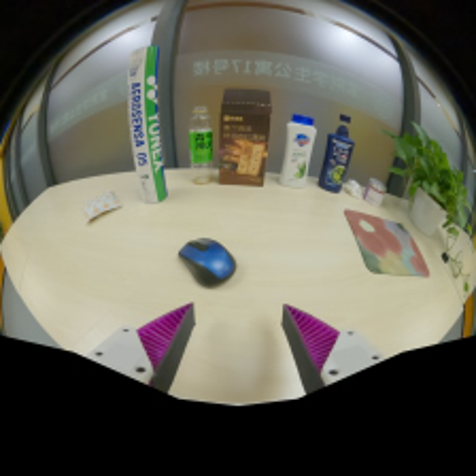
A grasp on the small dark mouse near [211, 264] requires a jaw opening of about 6cm.
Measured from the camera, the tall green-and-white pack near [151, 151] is 33cm away.
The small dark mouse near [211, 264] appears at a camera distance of 24cm.
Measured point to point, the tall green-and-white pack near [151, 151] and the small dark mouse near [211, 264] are 27cm apart.
